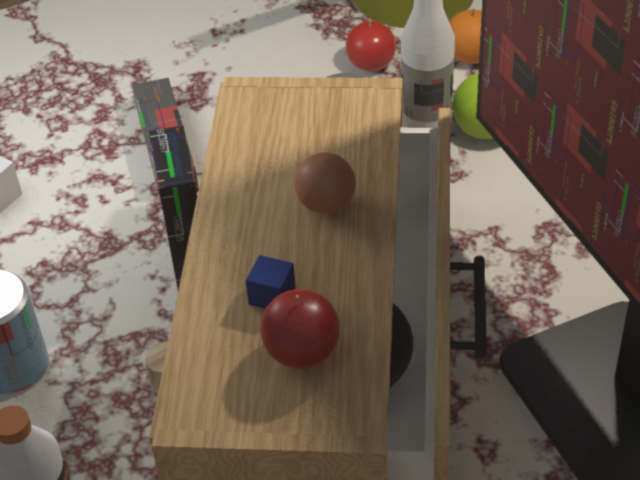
1. Quick one: depth of the surface at x=631, y=384?
120.5cm
2. Which would the camera see as farther away: the surface at x=391, y=43 or the block near x=269, y=280?
the surface at x=391, y=43
3. Is the box near x=175, y=190 less than 51cm from the camera?
no
4. Can you see whether the surface at x=68, y=189 or the surface at x=1, y=443 is farther from the camera?
the surface at x=68, y=189
